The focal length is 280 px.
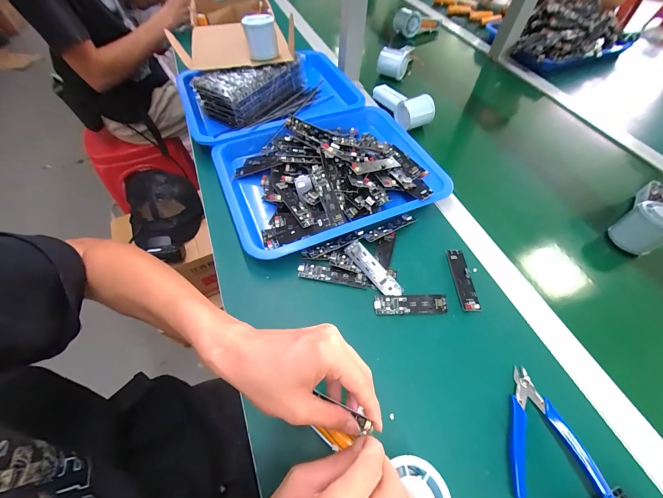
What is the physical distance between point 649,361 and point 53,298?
690 millimetres

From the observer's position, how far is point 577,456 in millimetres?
270

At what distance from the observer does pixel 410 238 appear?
41.0 cm

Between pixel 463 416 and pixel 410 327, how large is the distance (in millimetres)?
102

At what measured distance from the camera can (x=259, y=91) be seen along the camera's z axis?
522 mm

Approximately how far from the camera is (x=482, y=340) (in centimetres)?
33.3

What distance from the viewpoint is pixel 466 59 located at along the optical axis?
3.405 ft

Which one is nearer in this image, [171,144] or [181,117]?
[181,117]

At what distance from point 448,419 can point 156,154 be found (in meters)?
1.152

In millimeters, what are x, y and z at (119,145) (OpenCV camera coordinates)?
(-750, -365, 991)

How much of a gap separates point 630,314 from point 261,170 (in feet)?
1.933

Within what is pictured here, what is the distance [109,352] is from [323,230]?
823 mm

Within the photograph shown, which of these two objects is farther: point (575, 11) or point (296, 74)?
point (575, 11)

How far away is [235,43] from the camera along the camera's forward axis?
2.323ft

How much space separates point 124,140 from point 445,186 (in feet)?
3.550

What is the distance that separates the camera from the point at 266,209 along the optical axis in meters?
0.460

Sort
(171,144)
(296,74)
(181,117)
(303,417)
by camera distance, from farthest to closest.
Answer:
(171,144) → (181,117) → (296,74) → (303,417)

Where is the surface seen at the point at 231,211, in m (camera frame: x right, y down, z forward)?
(-0.144, -0.054, 0.405)

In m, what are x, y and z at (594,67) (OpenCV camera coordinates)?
(0.706, -0.486, 0.752)

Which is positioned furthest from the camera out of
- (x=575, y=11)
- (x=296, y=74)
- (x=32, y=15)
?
(x=575, y=11)

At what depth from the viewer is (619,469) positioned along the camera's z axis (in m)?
0.262

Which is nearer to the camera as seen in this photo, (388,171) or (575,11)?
(388,171)

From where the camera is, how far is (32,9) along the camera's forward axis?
0.639 metres
